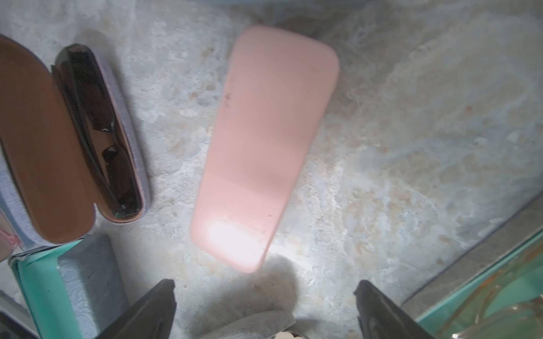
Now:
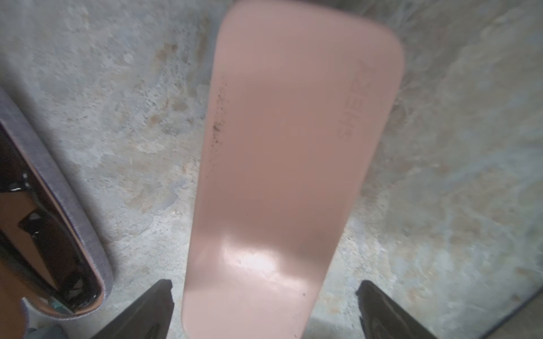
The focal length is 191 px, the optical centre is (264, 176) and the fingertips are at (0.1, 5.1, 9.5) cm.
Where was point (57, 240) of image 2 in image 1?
[121, 167]
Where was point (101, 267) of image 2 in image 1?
[145, 191]
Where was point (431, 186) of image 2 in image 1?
[374, 160]
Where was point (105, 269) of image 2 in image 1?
[146, 193]
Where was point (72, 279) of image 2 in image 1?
[126, 197]
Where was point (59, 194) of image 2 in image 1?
[129, 135]
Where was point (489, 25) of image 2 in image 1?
[414, 50]
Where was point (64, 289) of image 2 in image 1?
[119, 203]
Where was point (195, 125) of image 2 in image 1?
[218, 101]
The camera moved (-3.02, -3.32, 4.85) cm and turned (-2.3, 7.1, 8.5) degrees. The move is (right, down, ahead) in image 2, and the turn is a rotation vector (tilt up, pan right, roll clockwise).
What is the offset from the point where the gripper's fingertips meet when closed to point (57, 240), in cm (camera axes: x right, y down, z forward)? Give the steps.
Match in image 1: (121, 167)
Lens distortion: small, but non-square pixels can throw off triangulation
Depth ~ 12.4 cm
Right of the camera ~ -13.5 cm
Down from the camera ~ 3.9 cm
From the fingertips = (right, down, depth) - fingertips = (-13.5, 3.9, 12.4) - (0.1, 5.1, 9.5) = (-13.6, -1.2, 2.9) cm
Between the fingers? no
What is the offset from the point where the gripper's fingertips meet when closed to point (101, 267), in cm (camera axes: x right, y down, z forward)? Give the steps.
Match in image 1: (145, 191)
Lens distortion: small
Corrected for the turn = (145, 191) rotated by (2.3, -7.1, -8.5) degrees = (113, 205)
Disparity in y = 205 - 267 = -62 px
Pixels from centre = 205 - 176 = 29 px
Depth = (focal length * move down - pixels from centre * move ahead) / disparity = (191 * (-3.32) - 29 * 4.85) / (-62) = (-634.12 - 140.65) / (-62) = -774.77 / (-62) = 12.5 cm
Right of the camera ~ -10.7 cm
Down from the camera ~ 5.6 cm
From the fingertips = (right, down, depth) - fingertips = (-10.7, 5.6, 12.5) - (0.1, 5.1, 9.5) = (-10.8, 0.5, 3.0) cm
Between the fingers? no
